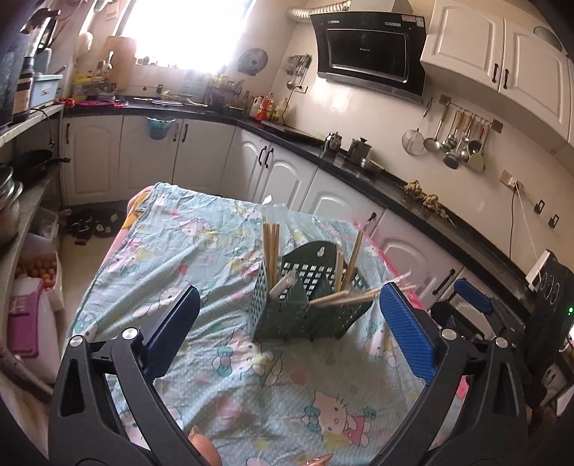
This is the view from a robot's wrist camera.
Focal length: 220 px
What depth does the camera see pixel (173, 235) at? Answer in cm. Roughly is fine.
46

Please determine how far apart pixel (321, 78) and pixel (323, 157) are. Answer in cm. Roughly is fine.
107

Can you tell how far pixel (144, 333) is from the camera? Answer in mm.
67

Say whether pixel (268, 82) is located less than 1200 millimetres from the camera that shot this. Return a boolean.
false

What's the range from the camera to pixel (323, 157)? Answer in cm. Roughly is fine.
103

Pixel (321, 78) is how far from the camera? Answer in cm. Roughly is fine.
155

